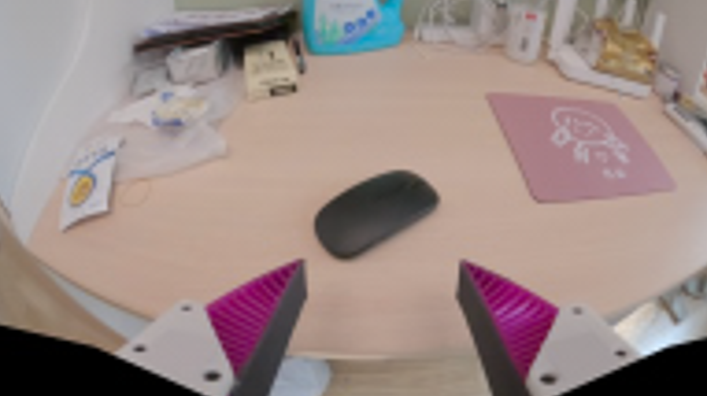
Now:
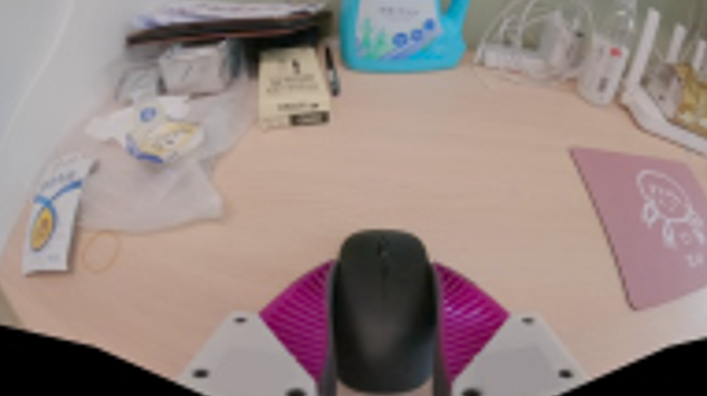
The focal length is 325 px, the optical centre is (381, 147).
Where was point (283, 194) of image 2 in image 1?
[267, 137]
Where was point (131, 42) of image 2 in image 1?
[138, 50]
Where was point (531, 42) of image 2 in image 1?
[463, 18]
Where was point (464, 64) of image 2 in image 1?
[405, 42]
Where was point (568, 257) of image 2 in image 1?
[473, 163]
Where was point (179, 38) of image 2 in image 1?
[178, 43]
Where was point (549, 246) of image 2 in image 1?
[458, 156]
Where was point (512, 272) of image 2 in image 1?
[426, 171]
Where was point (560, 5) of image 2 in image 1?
out of view
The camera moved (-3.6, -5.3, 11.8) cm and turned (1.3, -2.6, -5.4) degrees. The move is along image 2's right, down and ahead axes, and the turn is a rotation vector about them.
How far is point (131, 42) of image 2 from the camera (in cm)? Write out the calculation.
Same point in image 1: (138, 50)
Lens distortion: too large to triangulate
Depth by eye ~ 34.7 cm
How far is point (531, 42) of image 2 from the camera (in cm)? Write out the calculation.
Same point in image 1: (463, 18)
Lens distortion: too large to triangulate
Depth by eye ~ 50.3 cm
